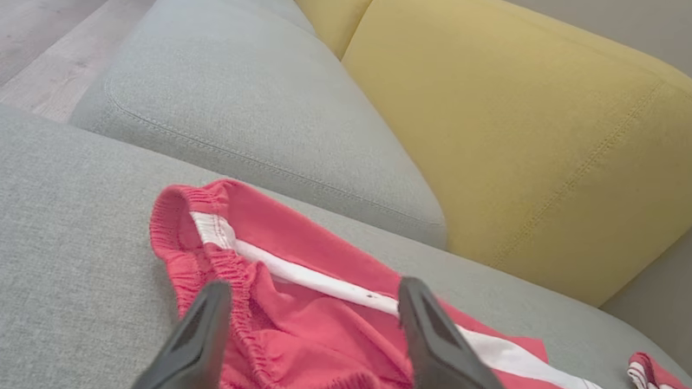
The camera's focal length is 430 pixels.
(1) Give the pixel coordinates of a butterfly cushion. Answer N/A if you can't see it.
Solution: N/A
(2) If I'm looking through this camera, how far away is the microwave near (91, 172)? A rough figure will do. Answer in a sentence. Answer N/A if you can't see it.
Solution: N/A
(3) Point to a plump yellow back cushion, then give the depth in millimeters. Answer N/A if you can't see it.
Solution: (519, 117), 729 mm
